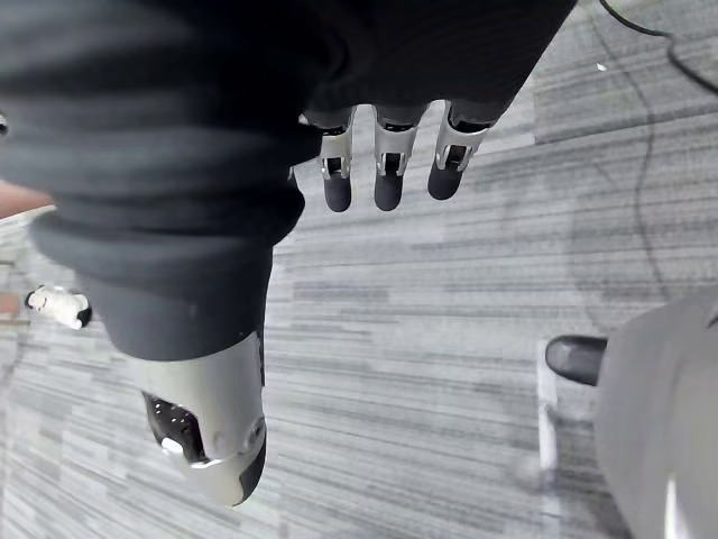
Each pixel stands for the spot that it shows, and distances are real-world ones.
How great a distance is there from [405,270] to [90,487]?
1219 millimetres

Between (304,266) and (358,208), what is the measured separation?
17.5cm

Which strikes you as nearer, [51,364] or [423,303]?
[423,303]

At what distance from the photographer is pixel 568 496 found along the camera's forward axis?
479mm

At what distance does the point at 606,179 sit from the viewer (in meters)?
0.505

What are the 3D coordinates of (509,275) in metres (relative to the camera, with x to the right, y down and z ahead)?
(0.260, -0.010, 0.552)

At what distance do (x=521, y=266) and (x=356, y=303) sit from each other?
0.302 metres

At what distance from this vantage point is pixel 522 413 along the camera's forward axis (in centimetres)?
51.8

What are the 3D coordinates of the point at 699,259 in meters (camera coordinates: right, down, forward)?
(0.465, -0.029, 0.446)

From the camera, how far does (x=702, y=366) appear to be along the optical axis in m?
0.154

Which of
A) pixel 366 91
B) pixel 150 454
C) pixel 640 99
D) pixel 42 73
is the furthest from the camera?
pixel 150 454

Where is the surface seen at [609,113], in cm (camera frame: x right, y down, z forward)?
(39.2, -25.3, 51.0)

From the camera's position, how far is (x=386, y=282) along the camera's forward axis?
65.3cm

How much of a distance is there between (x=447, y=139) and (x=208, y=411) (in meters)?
0.122

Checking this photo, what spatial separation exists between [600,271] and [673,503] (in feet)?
1.346

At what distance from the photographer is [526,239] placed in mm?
547

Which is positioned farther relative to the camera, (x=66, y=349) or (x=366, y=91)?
(x=66, y=349)

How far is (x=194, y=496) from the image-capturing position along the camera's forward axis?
2.747ft

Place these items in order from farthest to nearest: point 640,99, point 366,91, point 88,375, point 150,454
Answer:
point 88,375
point 150,454
point 640,99
point 366,91

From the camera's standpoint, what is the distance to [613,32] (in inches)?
20.33

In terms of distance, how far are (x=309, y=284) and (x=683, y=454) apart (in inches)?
25.07

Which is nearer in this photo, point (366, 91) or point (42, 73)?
point (42, 73)

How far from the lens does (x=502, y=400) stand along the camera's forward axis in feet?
1.751
